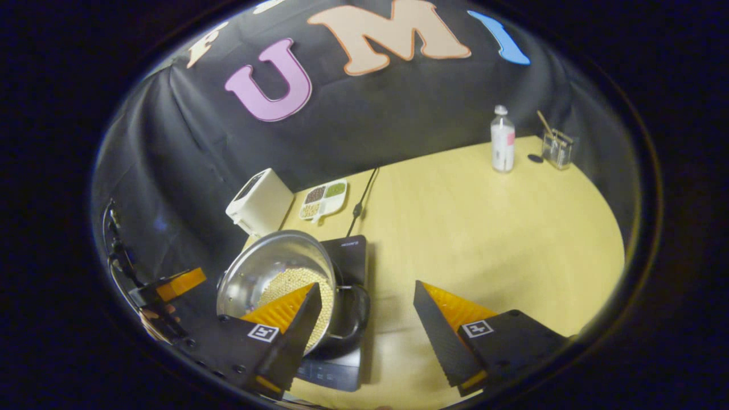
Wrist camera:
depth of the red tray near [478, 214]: Red tray not visible.
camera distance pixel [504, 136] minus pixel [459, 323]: 19 cm.
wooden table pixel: [484, 240]
